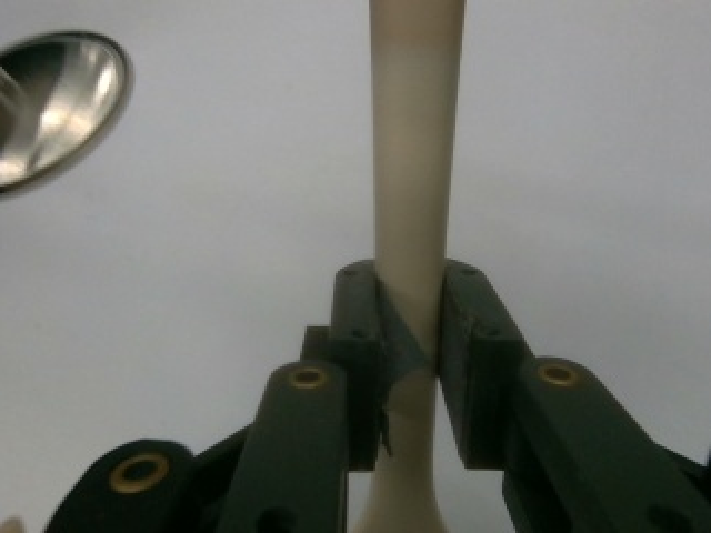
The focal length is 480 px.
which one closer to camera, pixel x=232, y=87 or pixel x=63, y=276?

pixel x=63, y=276

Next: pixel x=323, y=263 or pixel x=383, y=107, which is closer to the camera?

pixel x=383, y=107

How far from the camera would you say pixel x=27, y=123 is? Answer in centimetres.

29.8 cm

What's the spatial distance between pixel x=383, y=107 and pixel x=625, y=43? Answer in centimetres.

24.8 cm

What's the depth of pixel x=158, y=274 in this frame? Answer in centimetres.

23.5 cm

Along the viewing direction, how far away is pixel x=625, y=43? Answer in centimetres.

25.8 cm

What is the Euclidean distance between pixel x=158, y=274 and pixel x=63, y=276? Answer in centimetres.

5.3 cm

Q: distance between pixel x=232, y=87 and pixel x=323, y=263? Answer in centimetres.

14.0 cm

